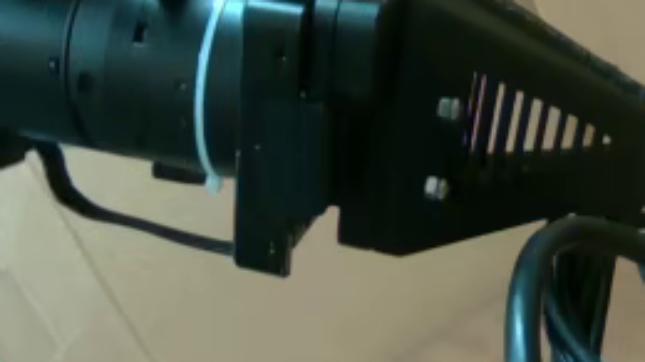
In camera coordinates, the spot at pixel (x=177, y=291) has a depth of 0.963 metres.
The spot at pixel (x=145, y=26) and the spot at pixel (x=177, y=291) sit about 0.788 metres from each other.
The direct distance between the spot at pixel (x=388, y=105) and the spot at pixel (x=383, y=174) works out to 0.018 metres.
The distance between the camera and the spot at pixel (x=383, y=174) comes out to 0.197 metres.
